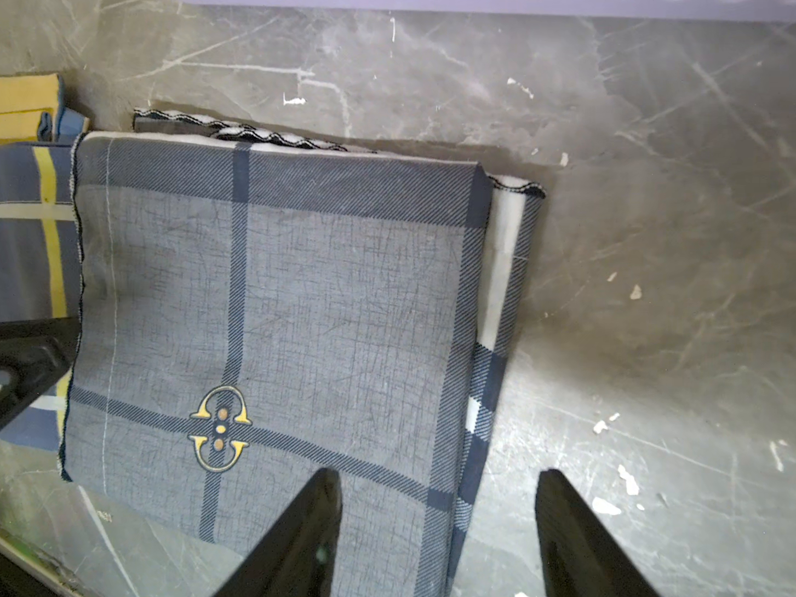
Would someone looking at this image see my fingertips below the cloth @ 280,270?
yes

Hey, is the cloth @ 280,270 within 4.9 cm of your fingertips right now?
no

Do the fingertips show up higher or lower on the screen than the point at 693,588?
higher

